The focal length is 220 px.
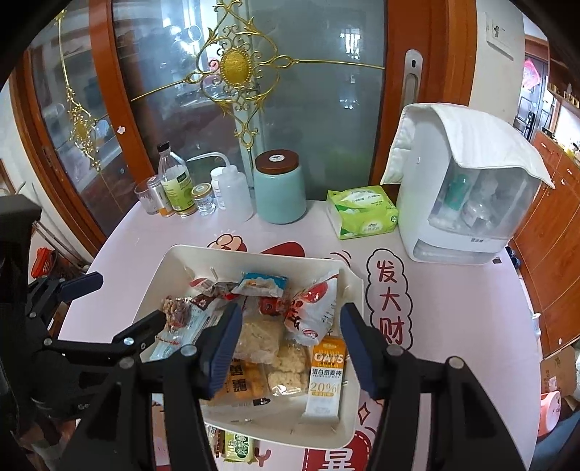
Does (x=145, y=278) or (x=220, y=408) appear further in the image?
(x=145, y=278)

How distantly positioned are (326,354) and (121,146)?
0.716 m

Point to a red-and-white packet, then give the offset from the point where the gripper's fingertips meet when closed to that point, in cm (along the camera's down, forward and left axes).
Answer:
[311,308], offset (3.9, 14.4, -2.5)

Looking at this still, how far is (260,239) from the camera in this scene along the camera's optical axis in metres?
0.463

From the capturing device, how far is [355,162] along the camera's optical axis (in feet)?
1.594

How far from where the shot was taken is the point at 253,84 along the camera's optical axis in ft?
1.170

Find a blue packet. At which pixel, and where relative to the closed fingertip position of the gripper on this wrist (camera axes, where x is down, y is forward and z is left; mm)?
(262, 283), offset (14, 196, 43)

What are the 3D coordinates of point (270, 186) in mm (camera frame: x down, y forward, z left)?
(-121, 414, 39)

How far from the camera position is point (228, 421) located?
198 mm

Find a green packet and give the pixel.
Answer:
(237, 447)

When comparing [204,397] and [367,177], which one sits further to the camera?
[367,177]

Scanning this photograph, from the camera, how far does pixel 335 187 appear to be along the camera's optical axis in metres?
0.549

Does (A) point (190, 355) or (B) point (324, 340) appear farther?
(B) point (324, 340)

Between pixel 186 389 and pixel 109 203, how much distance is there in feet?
3.413

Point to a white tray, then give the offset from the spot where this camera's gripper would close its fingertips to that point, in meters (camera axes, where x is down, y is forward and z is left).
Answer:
(170, 268), offset (-0.004, 0.211, 0.209)

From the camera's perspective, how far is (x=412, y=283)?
370 mm

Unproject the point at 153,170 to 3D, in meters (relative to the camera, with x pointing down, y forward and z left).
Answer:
(-0.233, 0.531, 0.404)

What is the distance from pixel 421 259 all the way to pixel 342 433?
34.6 centimetres

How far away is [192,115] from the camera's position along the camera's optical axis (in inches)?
16.38

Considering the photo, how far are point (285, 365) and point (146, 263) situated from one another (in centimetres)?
39.0

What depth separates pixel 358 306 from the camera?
277mm
